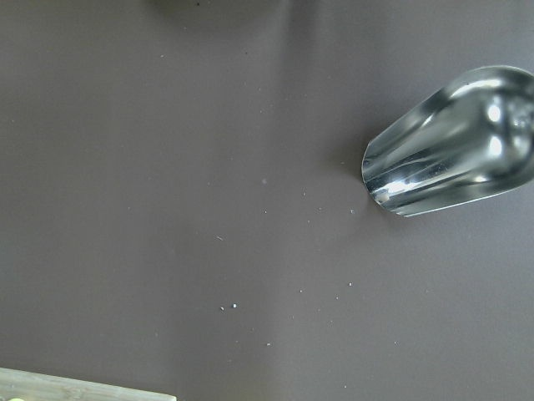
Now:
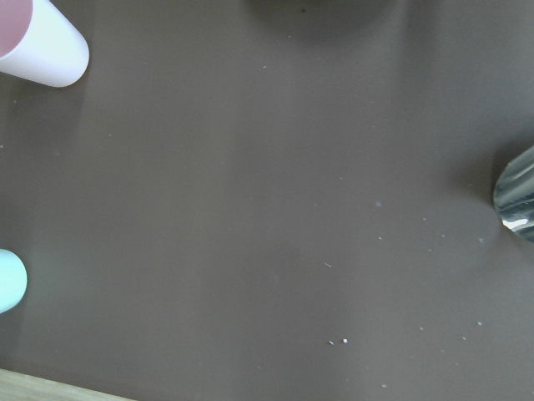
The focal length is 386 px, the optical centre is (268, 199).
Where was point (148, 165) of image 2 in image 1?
[52, 147]
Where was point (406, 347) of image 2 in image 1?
[288, 309]
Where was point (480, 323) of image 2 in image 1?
[351, 284]
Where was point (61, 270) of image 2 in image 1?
out of view
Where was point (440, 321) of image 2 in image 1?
[317, 284]
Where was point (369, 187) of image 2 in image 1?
[256, 166]
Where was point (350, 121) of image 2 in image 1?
[240, 106]
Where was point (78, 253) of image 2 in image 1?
out of view
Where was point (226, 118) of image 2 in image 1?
[126, 102]
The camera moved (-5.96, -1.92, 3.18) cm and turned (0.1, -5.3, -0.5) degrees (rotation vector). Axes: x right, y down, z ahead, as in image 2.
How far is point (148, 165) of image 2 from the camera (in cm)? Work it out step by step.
Same point in image 1: (52, 147)
Lens distortion: small
With the camera's turn undone = (52, 147) rotated by (-0.1, 5.3, 0.5) degrees = (97, 148)
Shift in x = 97 - 148 = -51 px
Pixels from centre = 97 - 268 = -171 px
Depth = (focal length * move right - pixels from centre * move ahead) / shift = (386 * (-5.96) - (-171) * 3.18) / (-51) = (-2300.56 - (-543.78)) / (-51) = -1756.78 / (-51) = 34.4 cm
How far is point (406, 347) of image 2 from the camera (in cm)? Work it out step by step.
Same point in image 1: (288, 309)
Lens distortion: small
With the camera's turn undone = (288, 309) rotated by (-0.1, 5.3, 0.5) degrees = (323, 311)
Shift in x = 323 - 406 = -83 px
Pixels from centre = 323 - 268 = 55 px
Depth = (focal length * move right - pixels from centre * move ahead) / shift = (386 * (-5.96) - 55 * 3.18) / (-83) = (-2300.56 - 174.9) / (-83) = -2475.46 / (-83) = 29.8 cm
